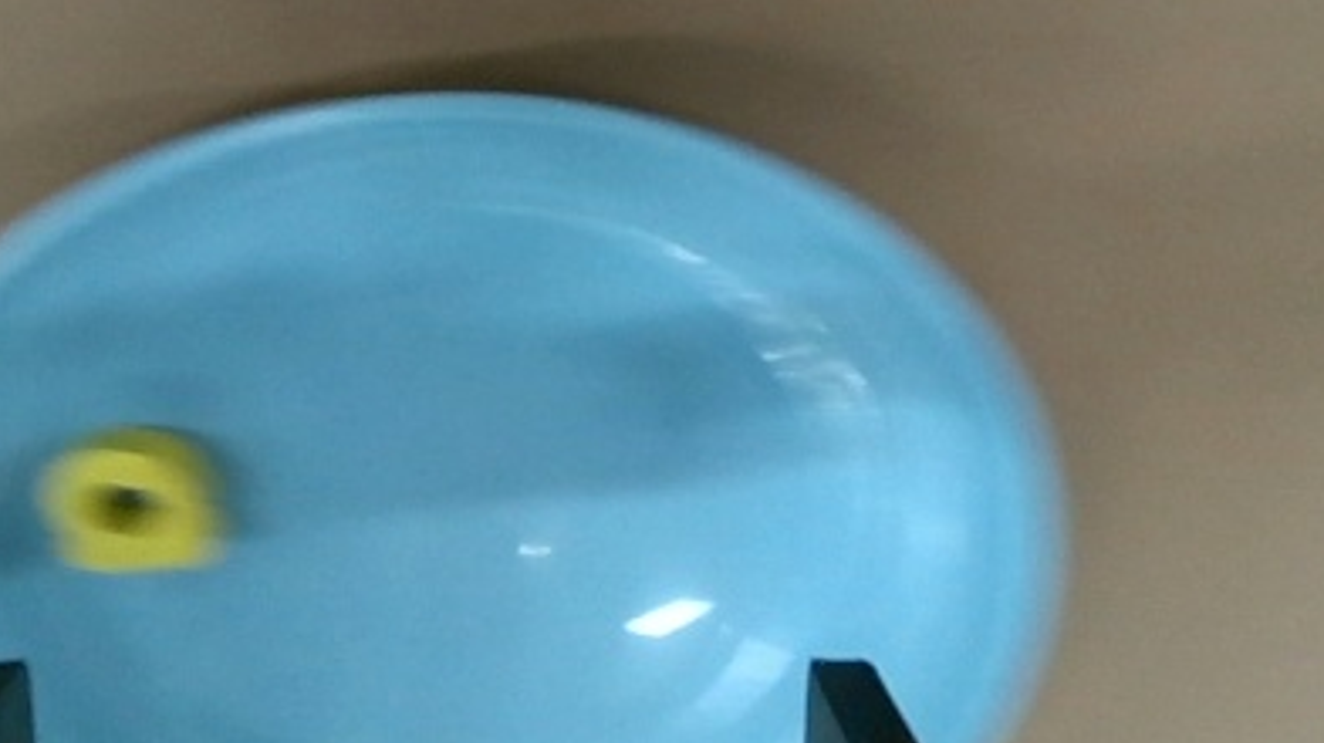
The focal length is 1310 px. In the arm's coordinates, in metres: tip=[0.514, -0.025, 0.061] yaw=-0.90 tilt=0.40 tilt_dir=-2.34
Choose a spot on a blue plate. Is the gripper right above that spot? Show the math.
Blue plate: at (599, 423)
Spot straight below the gripper: (423, 398)
Error right in the picture ≈ 0.029 m
Error up in the picture ≈ -0.008 m
Picture right, in the arm's axes = (cos(yaw), sin(yaw)) = (cos(-0.90), sin(-0.90)) = (0.622, -0.783)
Picture up, in the arm's axes = (-sin(yaw), cos(yaw)) = (0.783, 0.622)
Move = error right * picture right + error up * picture up = 0.029 * (0.622, -0.783) + (-0.008) * (0.783, 0.622) = (0.012, -0.028) m
Target = tip + move = (0.514, -0.025) + (0.012, -0.028) = (0.526, -0.053) m
Distance to move = sqrt(0.012^2 + (-0.028)^2) = 0.030 m
Lined up (within 0.02 m)? 0.030 >= 0.02, so no
